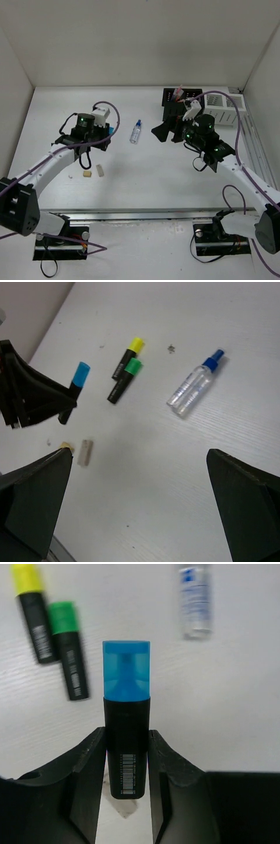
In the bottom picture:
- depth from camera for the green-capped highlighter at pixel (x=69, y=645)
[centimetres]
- The camera is 23.9 centimetres from the green-capped highlighter at pixel (x=69, y=645).
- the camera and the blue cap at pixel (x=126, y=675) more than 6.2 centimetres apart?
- yes
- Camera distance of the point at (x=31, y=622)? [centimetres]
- It's 23.3 centimetres away.
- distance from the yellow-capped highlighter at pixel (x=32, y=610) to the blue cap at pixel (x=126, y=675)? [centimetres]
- I'd say 17.2 centimetres.
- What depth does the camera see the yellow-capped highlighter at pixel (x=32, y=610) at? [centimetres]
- The yellow-capped highlighter at pixel (x=32, y=610) sits about 23.2 centimetres away.
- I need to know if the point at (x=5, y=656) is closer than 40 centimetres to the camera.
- yes
